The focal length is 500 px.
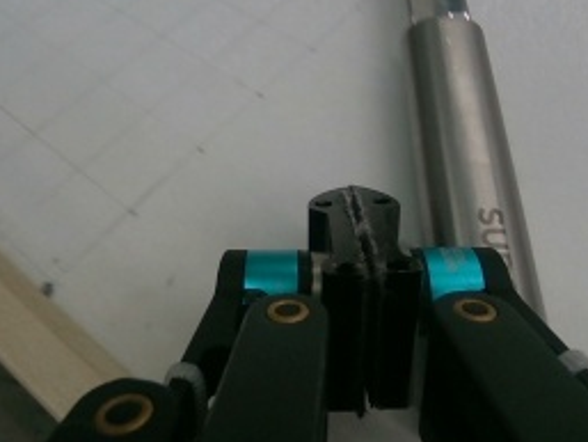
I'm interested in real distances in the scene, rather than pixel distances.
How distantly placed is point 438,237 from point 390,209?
28mm

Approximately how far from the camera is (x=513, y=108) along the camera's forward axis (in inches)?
5.36

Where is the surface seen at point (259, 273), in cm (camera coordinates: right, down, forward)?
(-0.5, 0.8, 8.0)

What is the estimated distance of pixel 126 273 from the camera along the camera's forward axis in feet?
0.37

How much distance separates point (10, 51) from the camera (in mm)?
147

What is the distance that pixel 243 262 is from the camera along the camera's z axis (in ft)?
0.27

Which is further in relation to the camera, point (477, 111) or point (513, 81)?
point (513, 81)

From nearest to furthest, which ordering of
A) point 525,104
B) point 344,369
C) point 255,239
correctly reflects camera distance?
1. point 344,369
2. point 255,239
3. point 525,104

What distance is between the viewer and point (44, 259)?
0.12 metres

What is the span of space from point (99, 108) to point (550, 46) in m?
0.13

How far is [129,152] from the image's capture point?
129mm

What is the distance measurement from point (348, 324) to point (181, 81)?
9.6 centimetres

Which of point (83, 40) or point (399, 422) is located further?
point (83, 40)

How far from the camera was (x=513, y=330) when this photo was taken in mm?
63

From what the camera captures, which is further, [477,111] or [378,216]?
[477,111]

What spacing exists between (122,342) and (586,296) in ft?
0.33

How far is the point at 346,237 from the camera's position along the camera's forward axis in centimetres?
8.2

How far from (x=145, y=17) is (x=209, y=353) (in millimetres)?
123

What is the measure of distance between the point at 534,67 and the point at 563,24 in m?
0.02

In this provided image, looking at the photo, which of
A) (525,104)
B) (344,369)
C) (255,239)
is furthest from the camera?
(525,104)

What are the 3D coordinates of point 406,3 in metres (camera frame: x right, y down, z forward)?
(0.036, -0.070, 0.158)

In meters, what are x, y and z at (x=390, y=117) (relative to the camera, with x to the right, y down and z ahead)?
(0.026, -0.028, 0.135)

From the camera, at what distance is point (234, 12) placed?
6.12 inches
